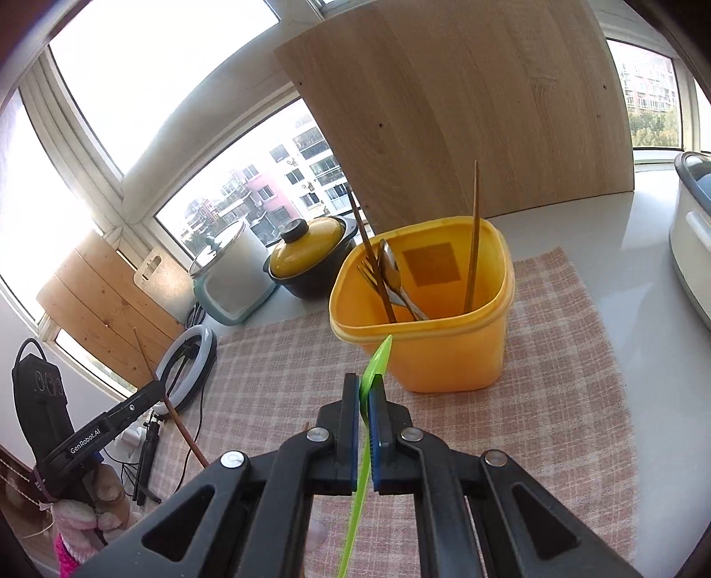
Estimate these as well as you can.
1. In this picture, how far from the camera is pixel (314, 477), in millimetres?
65 millimetres.
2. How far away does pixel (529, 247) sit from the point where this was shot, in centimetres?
34.0 centimetres.
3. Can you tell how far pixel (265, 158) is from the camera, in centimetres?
52.2 centimetres.
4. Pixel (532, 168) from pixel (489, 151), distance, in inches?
3.2 inches.
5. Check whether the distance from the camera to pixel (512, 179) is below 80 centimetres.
Yes.
